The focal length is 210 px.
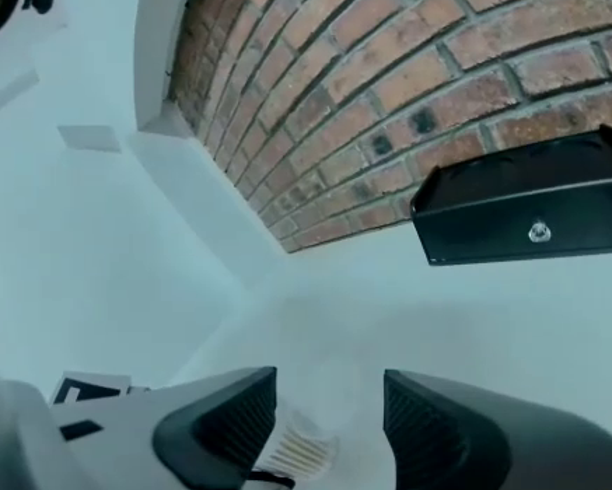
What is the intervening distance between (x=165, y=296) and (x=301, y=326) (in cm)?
47.2

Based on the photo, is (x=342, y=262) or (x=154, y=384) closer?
(x=342, y=262)

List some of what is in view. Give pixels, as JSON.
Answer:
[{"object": "brick wall", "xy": [520, 97]}]

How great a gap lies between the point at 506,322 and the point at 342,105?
14.49 inches

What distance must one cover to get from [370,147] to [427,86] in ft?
0.435

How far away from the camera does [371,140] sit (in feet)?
1.074

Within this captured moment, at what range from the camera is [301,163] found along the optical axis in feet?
1.506

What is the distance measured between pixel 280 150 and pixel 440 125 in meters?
0.335

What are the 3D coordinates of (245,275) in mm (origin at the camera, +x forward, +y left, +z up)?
(691, 200, -97)

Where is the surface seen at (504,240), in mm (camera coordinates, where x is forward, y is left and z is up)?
(150, -184, 10)

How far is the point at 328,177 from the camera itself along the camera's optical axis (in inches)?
17.12

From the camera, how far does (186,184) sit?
643mm

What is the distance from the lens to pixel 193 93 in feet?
1.730

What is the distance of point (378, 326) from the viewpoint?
21.4 cm

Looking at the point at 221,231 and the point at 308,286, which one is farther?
the point at 221,231

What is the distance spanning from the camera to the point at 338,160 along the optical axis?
1.292 feet

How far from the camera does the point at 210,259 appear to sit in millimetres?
645

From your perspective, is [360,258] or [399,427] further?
[360,258]
